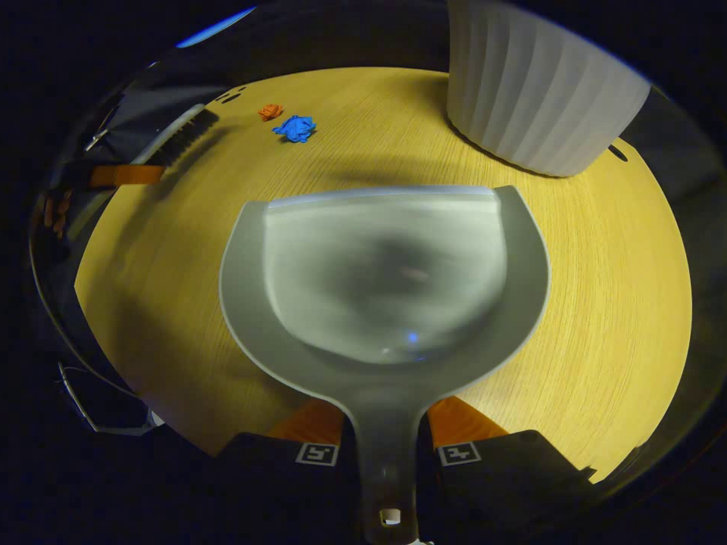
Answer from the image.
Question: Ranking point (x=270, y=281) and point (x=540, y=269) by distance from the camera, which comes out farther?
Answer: point (x=270, y=281)

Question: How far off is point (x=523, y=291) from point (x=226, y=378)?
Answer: 0.218 m

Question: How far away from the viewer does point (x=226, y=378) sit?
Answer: 0.148 m

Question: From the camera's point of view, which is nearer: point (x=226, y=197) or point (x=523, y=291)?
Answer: point (x=523, y=291)

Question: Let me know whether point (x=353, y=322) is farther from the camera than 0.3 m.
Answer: no

